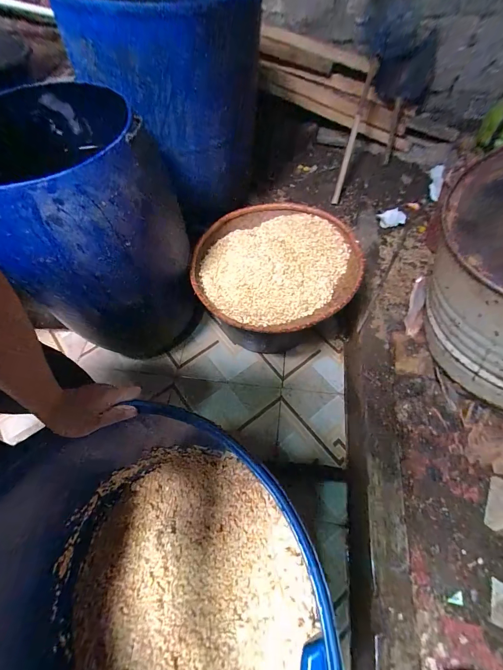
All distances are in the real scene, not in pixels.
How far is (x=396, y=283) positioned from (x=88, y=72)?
1.150m

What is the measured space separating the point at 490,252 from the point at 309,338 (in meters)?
0.659

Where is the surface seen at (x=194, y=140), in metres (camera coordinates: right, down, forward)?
(-0.182, -0.623, 0.970)

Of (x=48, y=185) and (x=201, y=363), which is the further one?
(x=201, y=363)

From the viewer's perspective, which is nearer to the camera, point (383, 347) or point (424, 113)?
point (383, 347)

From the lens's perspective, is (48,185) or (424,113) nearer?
(48,185)

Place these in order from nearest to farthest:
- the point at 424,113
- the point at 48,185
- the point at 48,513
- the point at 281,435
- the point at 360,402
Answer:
1. the point at 48,185
2. the point at 48,513
3. the point at 360,402
4. the point at 281,435
5. the point at 424,113

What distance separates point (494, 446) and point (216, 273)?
0.982 m

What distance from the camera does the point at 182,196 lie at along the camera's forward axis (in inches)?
52.08

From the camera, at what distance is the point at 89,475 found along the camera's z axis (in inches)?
28.09

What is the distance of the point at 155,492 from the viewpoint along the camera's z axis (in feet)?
2.729

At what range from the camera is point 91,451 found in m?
0.699

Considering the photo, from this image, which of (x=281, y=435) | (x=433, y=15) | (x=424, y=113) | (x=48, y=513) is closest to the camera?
(x=48, y=513)

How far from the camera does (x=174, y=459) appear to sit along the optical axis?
79.5 centimetres

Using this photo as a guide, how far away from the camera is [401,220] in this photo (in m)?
1.291

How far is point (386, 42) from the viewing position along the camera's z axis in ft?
4.063

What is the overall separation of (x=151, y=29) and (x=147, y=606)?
1308mm

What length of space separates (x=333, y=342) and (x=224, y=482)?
2.209 ft

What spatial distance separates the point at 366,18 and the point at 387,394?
1.461 metres

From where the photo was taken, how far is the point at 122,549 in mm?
792

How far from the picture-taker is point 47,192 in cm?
55.3

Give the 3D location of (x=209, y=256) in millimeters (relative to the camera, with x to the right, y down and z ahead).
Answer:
(-147, -277, 1064)

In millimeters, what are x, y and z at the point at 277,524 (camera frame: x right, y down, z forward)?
(54, 401, 640)
